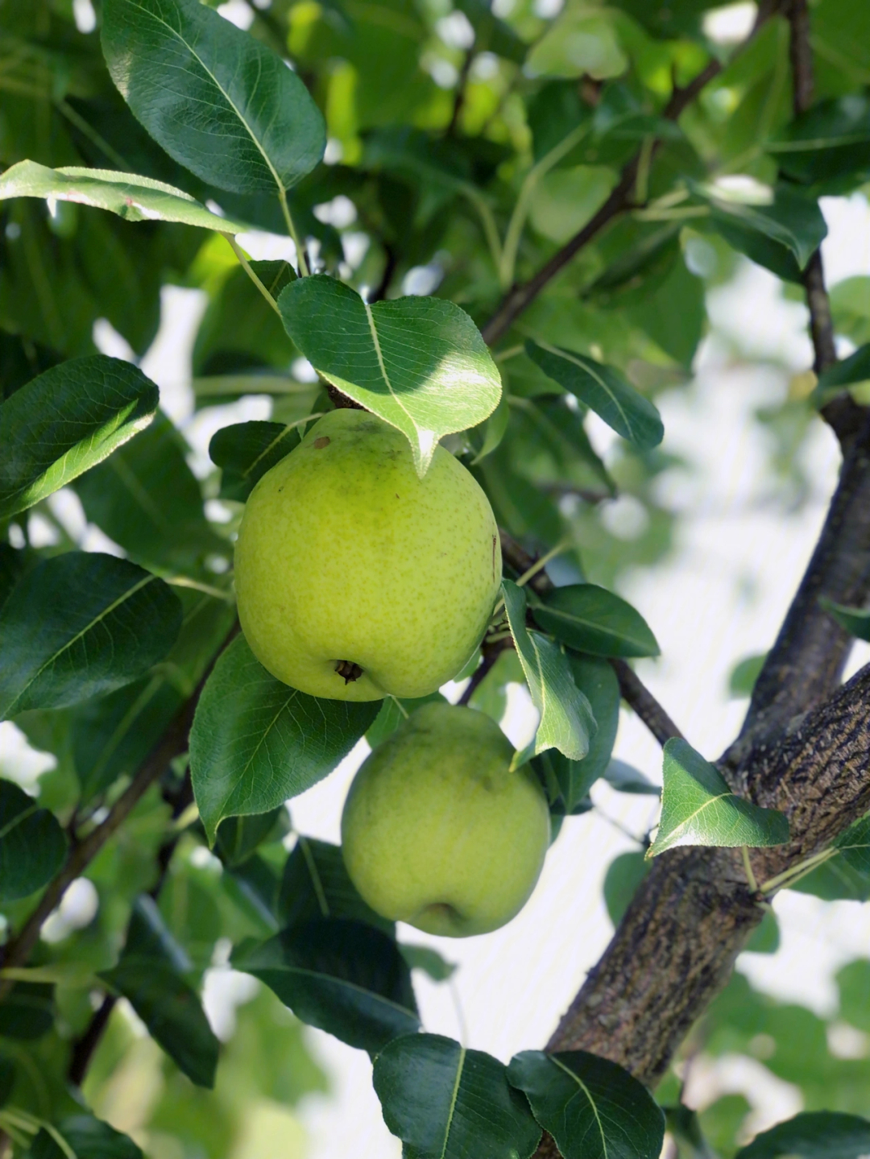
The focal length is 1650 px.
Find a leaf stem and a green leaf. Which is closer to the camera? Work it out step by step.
Leaf stem: at (293, 234), depth ~ 45.4 cm
Green leaf: at (396, 358), depth ~ 38.7 cm
Compare the depths: 38.7 < 45.4
Closer: green leaf
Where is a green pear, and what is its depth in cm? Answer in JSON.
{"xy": [365, 565], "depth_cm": 40.7}
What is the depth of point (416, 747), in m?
0.51
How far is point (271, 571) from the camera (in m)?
0.41
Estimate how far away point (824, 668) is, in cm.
59.7
